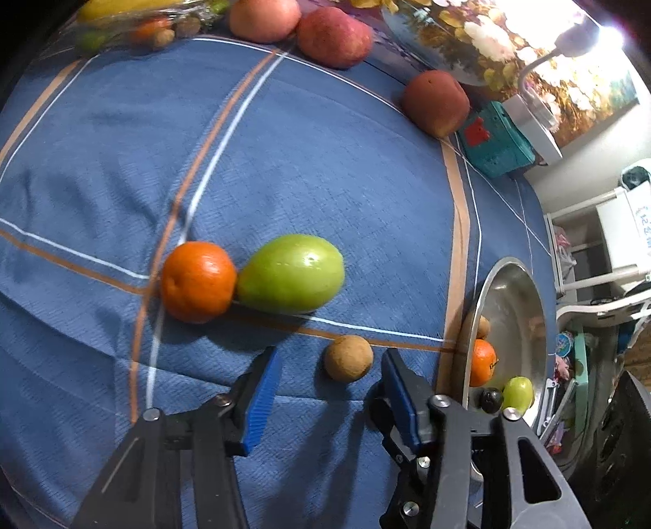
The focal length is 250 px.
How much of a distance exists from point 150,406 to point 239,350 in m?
0.058

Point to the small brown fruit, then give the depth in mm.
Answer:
(348, 357), 123 mm

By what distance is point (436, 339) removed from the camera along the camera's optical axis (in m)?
0.176

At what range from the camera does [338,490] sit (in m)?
0.123

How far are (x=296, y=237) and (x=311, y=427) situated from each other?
0.336 feet

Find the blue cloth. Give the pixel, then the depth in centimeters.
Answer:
(325, 183), 15.1 centimeters

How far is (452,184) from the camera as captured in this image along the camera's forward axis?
0.215m

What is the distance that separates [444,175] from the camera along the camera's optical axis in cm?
21.1

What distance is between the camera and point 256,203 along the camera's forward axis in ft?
0.429

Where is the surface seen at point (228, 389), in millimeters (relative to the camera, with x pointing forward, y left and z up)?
(110, 50, -51)

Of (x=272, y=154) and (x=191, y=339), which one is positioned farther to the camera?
(x=272, y=154)

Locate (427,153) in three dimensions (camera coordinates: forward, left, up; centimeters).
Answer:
(20.9, -9.7, 13.1)

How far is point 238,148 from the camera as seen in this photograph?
0.425 feet

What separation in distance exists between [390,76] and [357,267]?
0.273m

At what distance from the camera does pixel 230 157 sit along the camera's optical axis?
0.416 feet

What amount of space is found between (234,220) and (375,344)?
0.110 m

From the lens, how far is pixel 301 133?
0.149 meters

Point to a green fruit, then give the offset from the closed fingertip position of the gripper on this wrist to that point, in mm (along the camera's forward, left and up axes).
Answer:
(290,278), offset (-30, 15, 38)

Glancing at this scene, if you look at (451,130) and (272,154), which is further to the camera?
(451,130)

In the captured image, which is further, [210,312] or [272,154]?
[272,154]
